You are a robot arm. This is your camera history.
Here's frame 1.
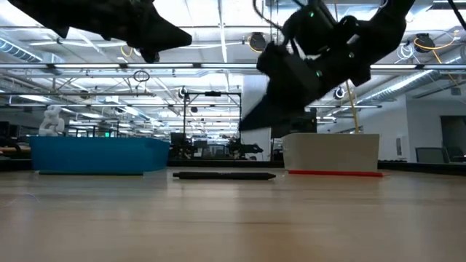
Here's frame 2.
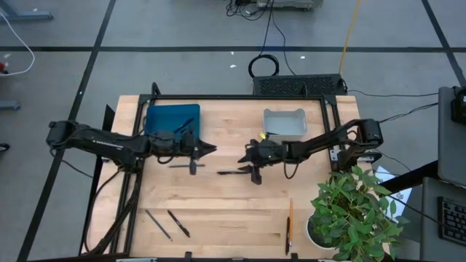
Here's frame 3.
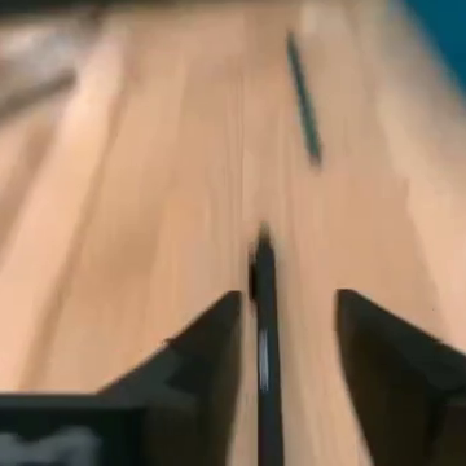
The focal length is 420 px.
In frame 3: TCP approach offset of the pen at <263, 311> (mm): 68
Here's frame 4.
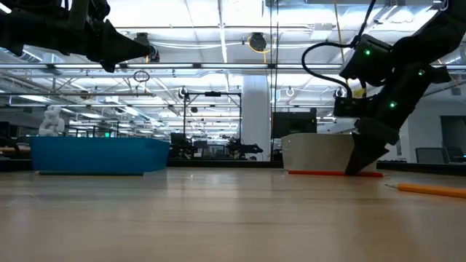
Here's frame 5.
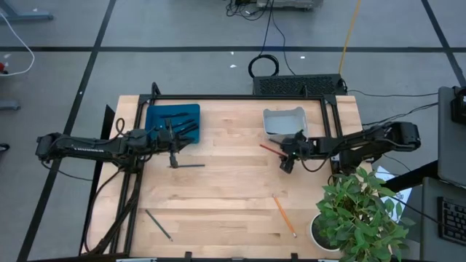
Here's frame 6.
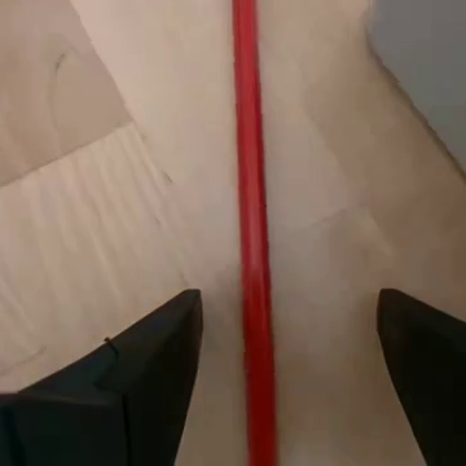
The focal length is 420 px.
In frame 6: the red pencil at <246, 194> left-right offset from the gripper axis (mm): left 11
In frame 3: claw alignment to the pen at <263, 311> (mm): left 4, down 42
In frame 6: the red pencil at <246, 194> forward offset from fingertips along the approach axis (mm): 15
